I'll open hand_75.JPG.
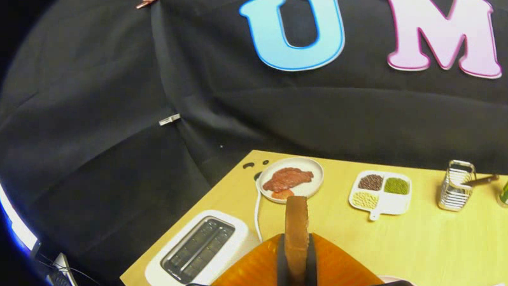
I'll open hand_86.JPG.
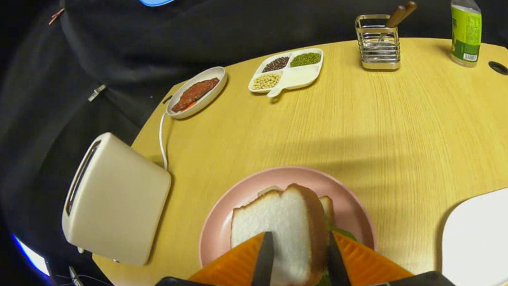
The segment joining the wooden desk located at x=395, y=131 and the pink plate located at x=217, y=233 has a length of 27.8 centimetres.
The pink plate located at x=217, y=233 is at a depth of 23.8 centimetres.
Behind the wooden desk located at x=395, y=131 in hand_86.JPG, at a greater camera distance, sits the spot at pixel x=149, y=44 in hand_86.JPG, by 44.1 centimetres.
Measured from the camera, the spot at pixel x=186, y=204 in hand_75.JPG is 104.3 centimetres away.
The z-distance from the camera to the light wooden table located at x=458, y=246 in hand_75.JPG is 21.9 centimetres.
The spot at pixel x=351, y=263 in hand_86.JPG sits 8.7 centimetres from the camera.
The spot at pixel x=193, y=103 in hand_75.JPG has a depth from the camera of 99.0 centimetres.
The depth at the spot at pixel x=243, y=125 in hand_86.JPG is 39.3 centimetres.
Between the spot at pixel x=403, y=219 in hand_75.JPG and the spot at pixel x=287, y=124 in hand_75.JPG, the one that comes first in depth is the spot at pixel x=403, y=219 in hand_75.JPG.
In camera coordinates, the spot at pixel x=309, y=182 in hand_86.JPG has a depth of 22.7 centimetres.
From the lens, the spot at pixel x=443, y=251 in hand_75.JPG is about 23.4 centimetres away.
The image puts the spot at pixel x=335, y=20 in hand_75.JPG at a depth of 46.0 centimetres.
